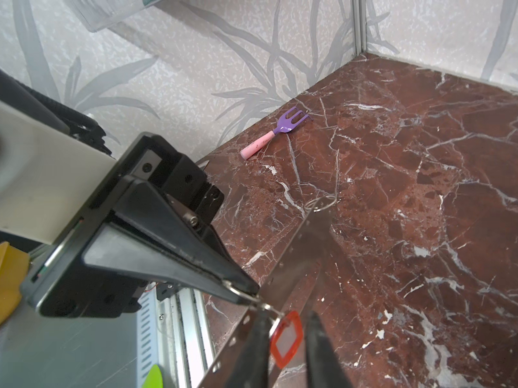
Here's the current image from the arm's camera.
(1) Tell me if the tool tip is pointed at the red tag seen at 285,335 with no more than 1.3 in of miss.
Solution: yep
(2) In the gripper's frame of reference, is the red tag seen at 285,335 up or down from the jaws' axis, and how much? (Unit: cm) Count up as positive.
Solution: -2.1
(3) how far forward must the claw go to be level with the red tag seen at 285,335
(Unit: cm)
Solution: 0.7
